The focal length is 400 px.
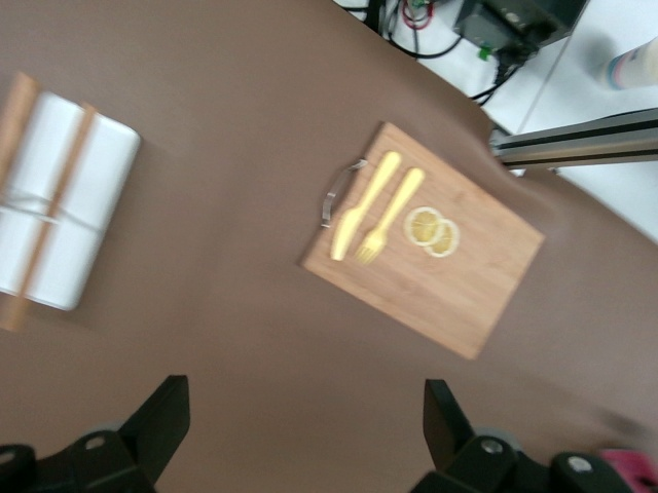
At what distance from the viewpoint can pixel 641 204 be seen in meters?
0.727

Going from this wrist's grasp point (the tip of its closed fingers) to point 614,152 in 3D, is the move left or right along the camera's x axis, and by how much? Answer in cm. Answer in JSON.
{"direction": "right", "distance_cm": 30.1}

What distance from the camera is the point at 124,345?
52.4 cm

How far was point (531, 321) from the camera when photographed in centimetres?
69.4

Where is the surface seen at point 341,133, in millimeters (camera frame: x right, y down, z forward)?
(14, -166, 561)

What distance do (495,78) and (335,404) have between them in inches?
22.20

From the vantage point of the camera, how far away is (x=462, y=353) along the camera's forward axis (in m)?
0.662

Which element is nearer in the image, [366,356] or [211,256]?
[211,256]

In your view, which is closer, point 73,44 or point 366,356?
point 73,44

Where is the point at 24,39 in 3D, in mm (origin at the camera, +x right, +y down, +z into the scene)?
(-349, -240, 449)

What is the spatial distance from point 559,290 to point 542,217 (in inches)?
5.49

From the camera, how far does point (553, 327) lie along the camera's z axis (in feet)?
2.327

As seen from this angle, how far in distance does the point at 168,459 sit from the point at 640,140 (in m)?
0.452

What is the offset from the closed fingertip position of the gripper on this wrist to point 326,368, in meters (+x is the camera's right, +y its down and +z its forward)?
(0.001, 0.116, 0.441)

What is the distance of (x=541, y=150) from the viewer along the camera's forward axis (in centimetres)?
52.0

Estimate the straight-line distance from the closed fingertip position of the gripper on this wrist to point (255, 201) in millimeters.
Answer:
411

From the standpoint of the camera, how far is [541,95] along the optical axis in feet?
2.107

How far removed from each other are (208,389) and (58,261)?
25.6cm

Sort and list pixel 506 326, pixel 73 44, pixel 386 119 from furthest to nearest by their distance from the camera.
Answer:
pixel 506 326
pixel 386 119
pixel 73 44

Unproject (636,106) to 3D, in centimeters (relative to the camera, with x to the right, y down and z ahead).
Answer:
(53.6, -25.5, 69.6)

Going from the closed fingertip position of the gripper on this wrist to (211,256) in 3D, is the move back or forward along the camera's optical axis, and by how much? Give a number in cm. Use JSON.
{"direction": "forward", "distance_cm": 37.3}

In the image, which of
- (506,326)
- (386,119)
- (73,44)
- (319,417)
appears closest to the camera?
(73,44)

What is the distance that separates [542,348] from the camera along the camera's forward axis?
2.327 feet

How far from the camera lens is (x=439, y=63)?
0.589 metres

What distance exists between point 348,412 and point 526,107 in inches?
22.28

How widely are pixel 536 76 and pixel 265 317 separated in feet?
1.870

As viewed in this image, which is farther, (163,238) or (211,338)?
(211,338)
